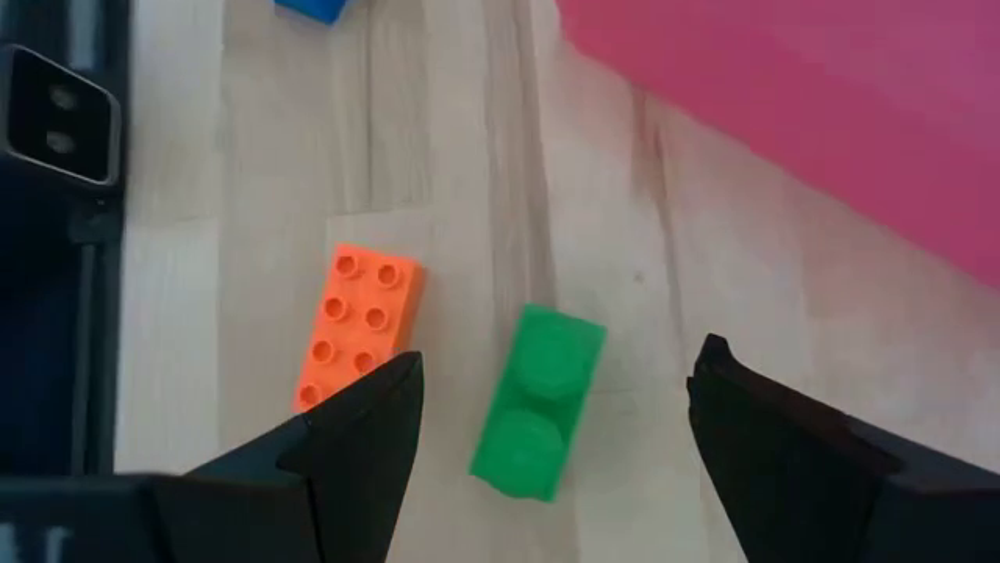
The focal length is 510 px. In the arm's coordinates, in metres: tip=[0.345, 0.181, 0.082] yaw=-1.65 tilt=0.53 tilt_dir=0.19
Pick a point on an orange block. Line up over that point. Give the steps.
Orange block: at (358, 327)
Where the gripper would land: (561, 366)
Gap right in the image ≈ -0.073 m
Gap up in the image ≈ 0.013 m
Image right, in the arm's axes = (cos(yaw), sin(yaw)) = (cos(-1.65), sin(-1.65)) = (-0.079, -0.997)
Image up, in the arm's axes = (-sin(yaw), cos(yaw)) = (0.997, -0.079)
Move = gap right · image right + gap up · image up = -0.073 · (-0.079, -0.997) + 0.013 · (0.997, -0.079) = (0.019, 0.072) m
New position = tip + move = (0.345, 0.181) + (0.019, 0.072) = (0.364, 0.253) m
Length of the move = √(0.019² + 0.072²) = 0.074 m
Lined up already (within 0.02 m)? 0.074 ≥ 0.02, so no
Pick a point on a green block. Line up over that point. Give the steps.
Green block: at (538, 402)
Where the gripper would land: (561, 366)
Gap right in the image ≈ -0.007 m
Gap up in the image ≈ -0.012 m
Image right, in the arm's axes = (cos(yaw), sin(yaw)) = (cos(-1.65), sin(-1.65)) = (-0.079, -0.997)
Image up, in the arm's axes = (-sin(yaw), cos(yaw)) = (0.997, -0.079)
Move = gap right · image right + gap up · image up = -0.007 · (-0.079, -0.997) + (-0.012) · (0.997, -0.079) = (-0.011, 0.008) m
New position = tip + move = (0.345, 0.181) + (-0.011, 0.008) = (0.334, 0.189) m
Length of the move = √((-0.011)² + 0.008²) = 0.014 m
Lined up already (within 0.02 m)? 0.014 < 0.02, so yes
